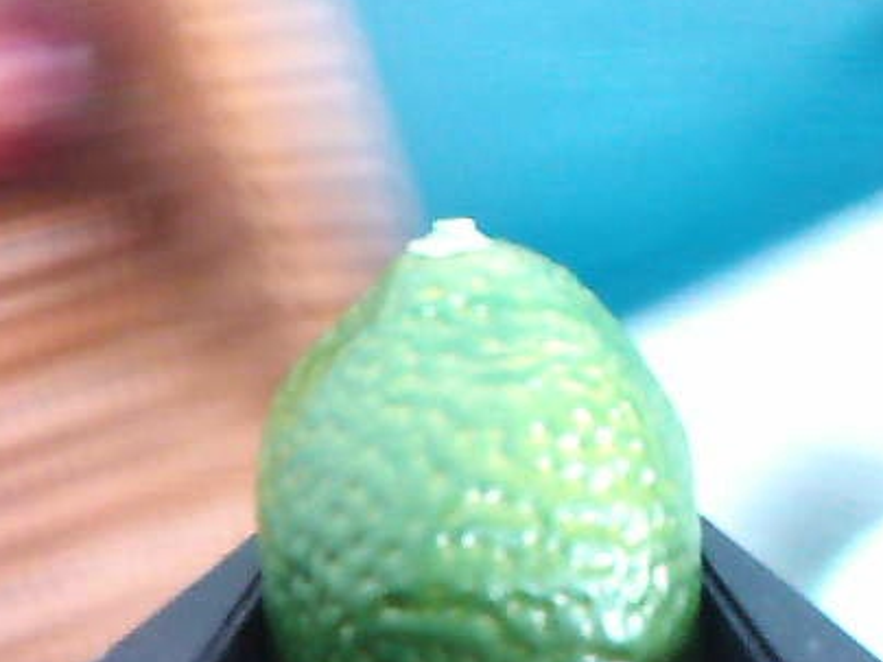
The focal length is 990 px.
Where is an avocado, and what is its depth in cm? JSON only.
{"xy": [484, 525], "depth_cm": 8.6}
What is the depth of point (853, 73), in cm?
38.6
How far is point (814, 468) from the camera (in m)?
0.330
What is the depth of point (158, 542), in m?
0.269
